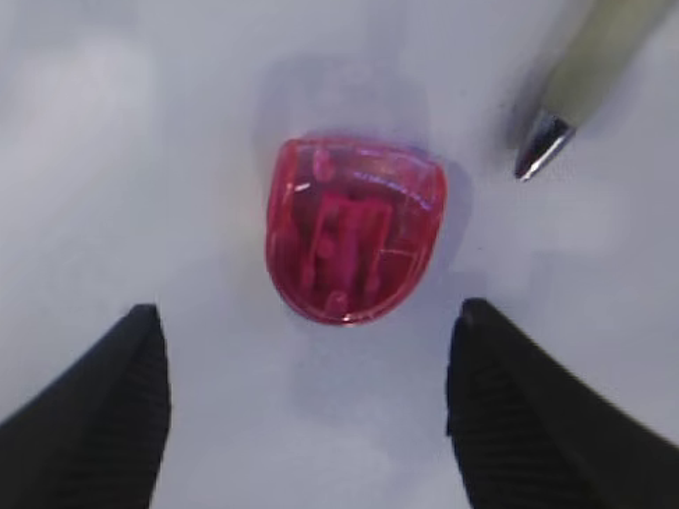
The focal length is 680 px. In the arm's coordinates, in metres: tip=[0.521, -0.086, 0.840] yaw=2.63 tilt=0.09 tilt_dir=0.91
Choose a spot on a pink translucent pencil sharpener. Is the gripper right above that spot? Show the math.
Pink translucent pencil sharpener: pixel (354, 229)
Where the gripper would land: (303, 235)
Gap right in the image ≈ 0.011 m
Gap up in the image ≈ 0.001 m
Image right, in the arm's axes = (cos(yaw), sin(yaw)) = (cos(2.63), sin(2.63)) = (-0.872, 0.490)
Image up, in the arm's axes = (-sin(yaw), cos(yaw)) = (-0.490, -0.872)
Move = gap right · image right + gap up · image up = 0.011 · (-0.872, 0.490) + 0.001 · (-0.490, -0.872) = (-0.010, 0.005) m
Target = tip + move = (0.521, -0.086) + (-0.010, 0.005) = (0.511, -0.081) m
Length of the move = √((-0.010)² + 0.005²) = 0.011 m
Lined up (within 0.02 m)? 0.011 < 0.02, so yes
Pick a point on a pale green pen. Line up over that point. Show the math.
Pale green pen: pixel (587, 66)
Where the gripper would land: (303, 235)
Gap right in the image ≈ 0.058 m
Gap up in the image ≈ 0.034 m
Image right, in the arm's axes = (cos(yaw), sin(yaw)) = (cos(2.63), sin(2.63)) = (-0.872, 0.490)
Image up, in the arm's axes = (-sin(yaw), cos(yaw)) = (-0.490, -0.872)
Move = gap right · image right + gap up · image up = 0.058 · (-0.872, 0.490) + 0.034 · (-0.490, -0.872) = (-0.067, -0.001) m
Target = tip + move = (0.521, -0.086) + (-0.067, -0.001) = (0.454, -0.087) m
Length of the move = √((-0.067)² + (-0.001)²) = 0.067 m
Lined up to begin with (within 0.02 m)? 0.067 ≥ 0.02, so no
